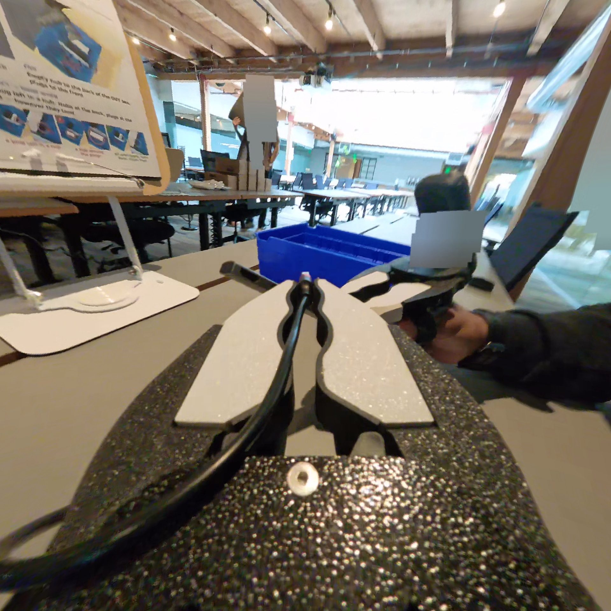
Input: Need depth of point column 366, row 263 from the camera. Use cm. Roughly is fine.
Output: 39
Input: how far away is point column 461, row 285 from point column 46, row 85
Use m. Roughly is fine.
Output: 0.52
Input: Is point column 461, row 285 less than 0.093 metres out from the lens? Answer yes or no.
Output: No.
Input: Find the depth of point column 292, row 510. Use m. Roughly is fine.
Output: 0.05
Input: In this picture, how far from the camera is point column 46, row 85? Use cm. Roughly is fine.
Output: 31
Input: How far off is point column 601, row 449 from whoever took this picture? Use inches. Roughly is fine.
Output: 10
